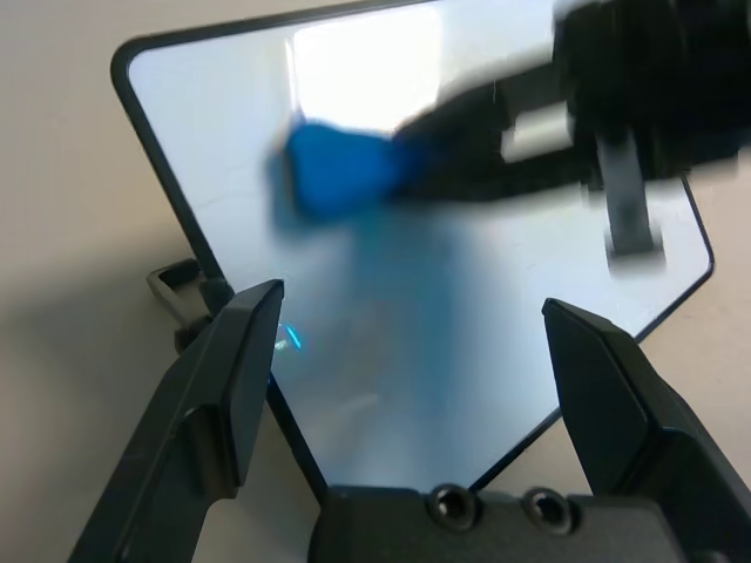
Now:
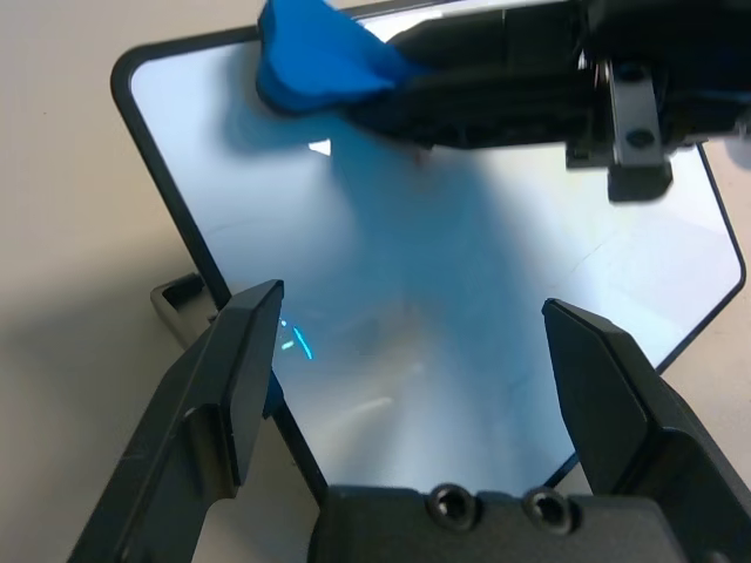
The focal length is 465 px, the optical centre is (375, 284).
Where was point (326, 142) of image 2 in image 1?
moved
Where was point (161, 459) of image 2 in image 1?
on the gripper
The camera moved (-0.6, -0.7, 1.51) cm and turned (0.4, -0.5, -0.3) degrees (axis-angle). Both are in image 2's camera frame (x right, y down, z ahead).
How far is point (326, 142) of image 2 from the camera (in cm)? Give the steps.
Match in image 1: it moved, so can't triangulate
Depth ≈ 15.8 cm
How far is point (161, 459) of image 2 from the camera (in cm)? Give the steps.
Match in image 1: it moves with the camera, so can't triangulate
Depth ≈ 6.7 cm
